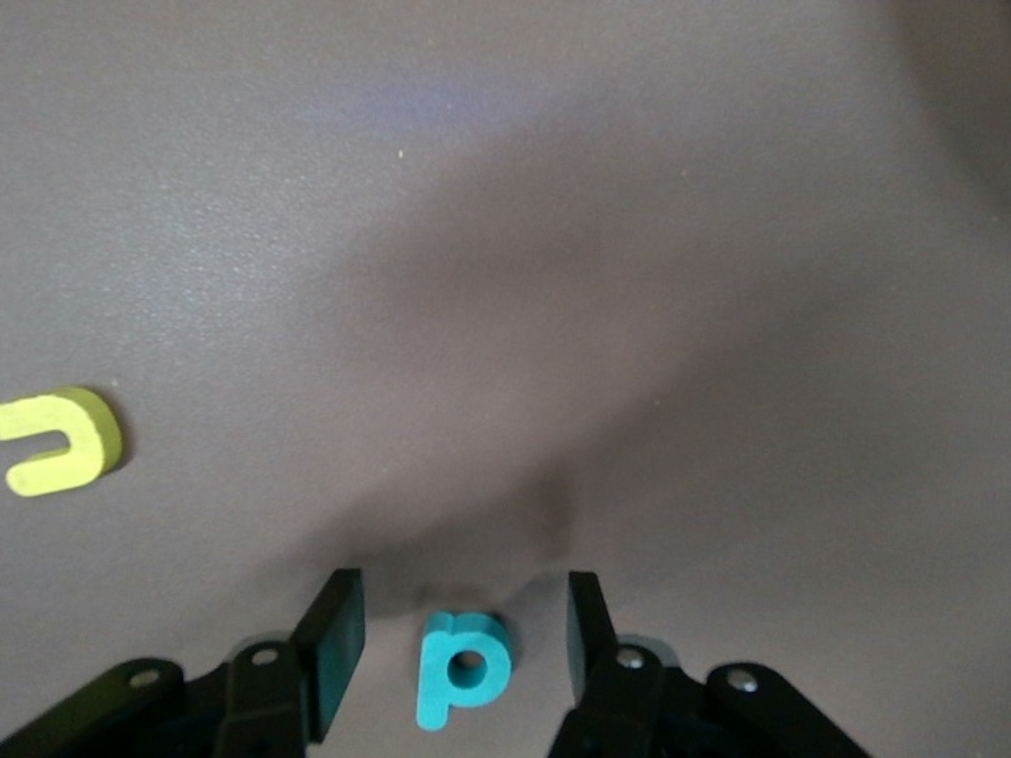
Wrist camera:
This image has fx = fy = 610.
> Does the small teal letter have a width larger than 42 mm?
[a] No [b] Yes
[a] No
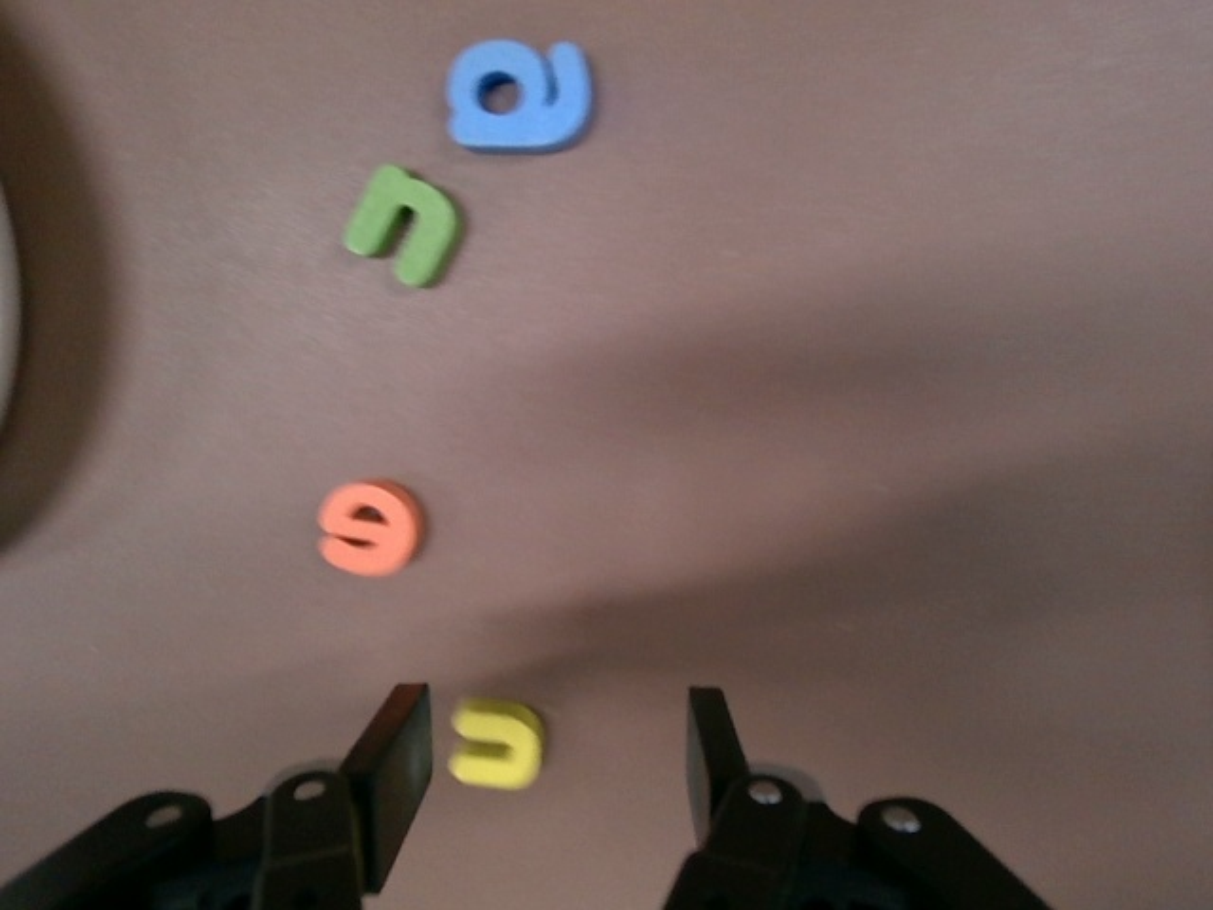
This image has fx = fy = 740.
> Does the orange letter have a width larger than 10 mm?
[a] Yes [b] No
[a] Yes
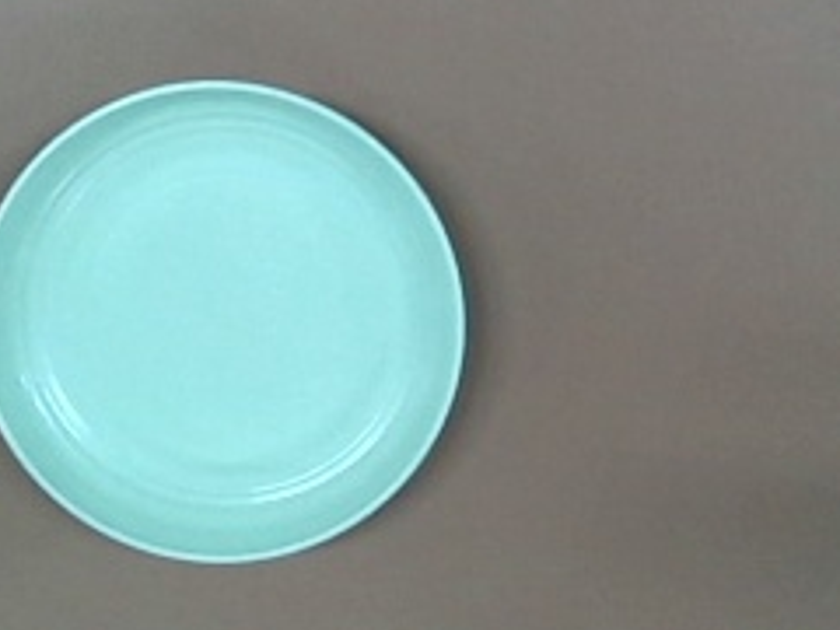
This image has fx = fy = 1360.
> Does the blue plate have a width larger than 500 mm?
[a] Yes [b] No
[b] No
